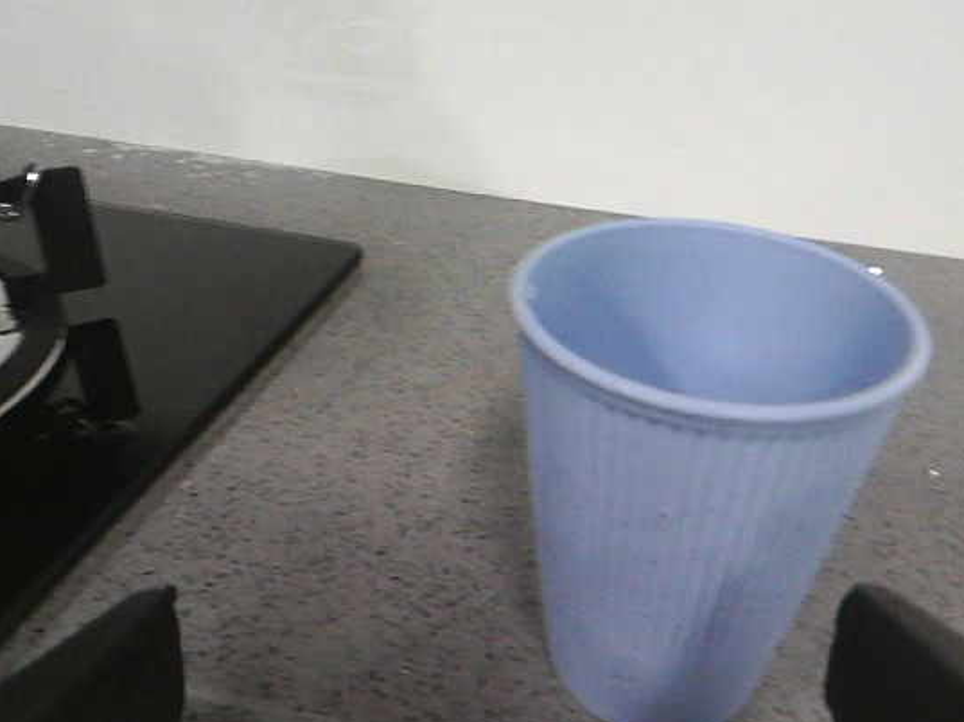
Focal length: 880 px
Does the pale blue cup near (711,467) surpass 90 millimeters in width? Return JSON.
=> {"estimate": false}
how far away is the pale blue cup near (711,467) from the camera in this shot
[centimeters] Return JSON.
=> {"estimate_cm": 15}
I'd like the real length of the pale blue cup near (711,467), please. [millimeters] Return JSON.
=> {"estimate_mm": 108}
